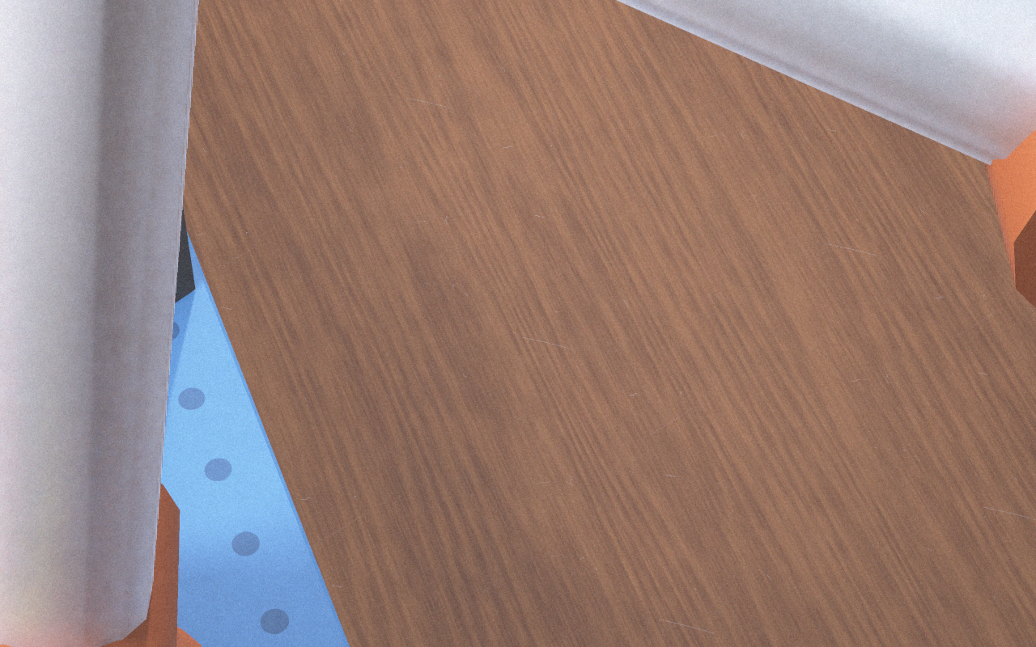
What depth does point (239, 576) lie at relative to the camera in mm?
1088

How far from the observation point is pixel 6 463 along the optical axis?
75.7cm

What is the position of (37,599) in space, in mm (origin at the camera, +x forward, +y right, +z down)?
(826, -178, 103)

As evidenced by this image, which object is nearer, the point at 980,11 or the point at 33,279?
the point at 980,11

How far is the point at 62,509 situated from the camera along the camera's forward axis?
2.549 feet

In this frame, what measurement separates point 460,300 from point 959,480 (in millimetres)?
453

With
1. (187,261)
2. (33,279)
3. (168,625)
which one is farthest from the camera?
(187,261)

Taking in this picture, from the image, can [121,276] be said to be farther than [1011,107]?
Yes

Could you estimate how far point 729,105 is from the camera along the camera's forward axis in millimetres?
2081

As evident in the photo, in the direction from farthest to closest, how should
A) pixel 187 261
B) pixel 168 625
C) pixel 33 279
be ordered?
pixel 187 261 → pixel 168 625 → pixel 33 279

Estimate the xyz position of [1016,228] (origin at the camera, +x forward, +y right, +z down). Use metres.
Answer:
(0.601, 0.134, -0.026)

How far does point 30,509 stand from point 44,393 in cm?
7.5

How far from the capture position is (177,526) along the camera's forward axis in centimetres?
94.8

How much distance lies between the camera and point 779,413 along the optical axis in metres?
1.880

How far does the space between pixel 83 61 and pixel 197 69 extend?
1516 mm

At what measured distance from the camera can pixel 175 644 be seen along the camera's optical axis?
91.6 cm

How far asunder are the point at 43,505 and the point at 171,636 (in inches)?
6.11

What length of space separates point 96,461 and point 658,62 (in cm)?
141.2

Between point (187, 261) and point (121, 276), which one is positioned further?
point (187, 261)

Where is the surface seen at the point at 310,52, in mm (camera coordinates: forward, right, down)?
(2106, -197, -257)

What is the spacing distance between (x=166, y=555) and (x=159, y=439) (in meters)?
0.149

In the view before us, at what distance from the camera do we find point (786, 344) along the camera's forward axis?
6.307 ft

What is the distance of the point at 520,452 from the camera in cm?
185.0
